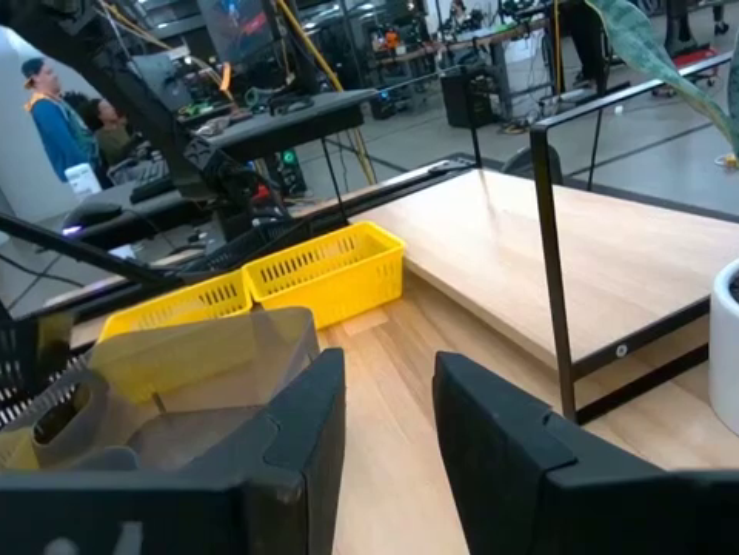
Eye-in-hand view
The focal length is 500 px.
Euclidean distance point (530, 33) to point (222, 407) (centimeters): 360.8
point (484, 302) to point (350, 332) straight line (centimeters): 14.7
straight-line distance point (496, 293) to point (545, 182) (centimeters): 17.3
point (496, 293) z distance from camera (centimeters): 38.3
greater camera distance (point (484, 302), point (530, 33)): point (530, 33)
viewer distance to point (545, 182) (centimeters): 22.0
